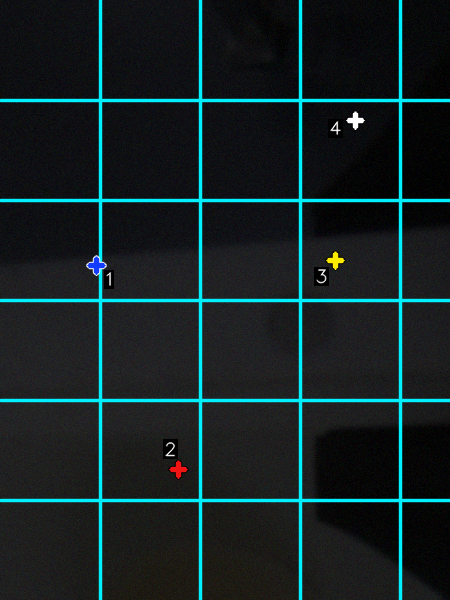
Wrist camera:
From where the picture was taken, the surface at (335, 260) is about 85 millimetres away.
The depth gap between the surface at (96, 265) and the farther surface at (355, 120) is 1077 millimetres.
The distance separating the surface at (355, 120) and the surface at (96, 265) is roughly 1120 millimetres.
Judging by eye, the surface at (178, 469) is 304 millimetres from the camera.
